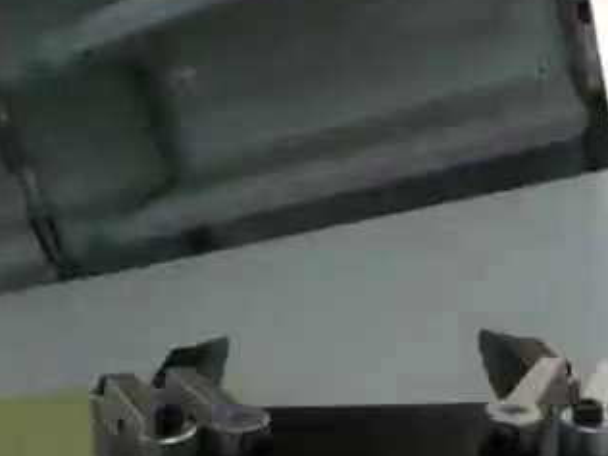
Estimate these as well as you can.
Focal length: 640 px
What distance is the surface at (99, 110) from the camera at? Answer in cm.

134.0 cm

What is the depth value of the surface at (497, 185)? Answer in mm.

1297 mm

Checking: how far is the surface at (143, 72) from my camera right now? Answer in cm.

147.7 cm

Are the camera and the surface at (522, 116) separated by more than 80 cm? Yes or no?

yes

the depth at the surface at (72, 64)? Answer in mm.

1288 mm

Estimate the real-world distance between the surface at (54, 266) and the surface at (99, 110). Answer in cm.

34.4 cm

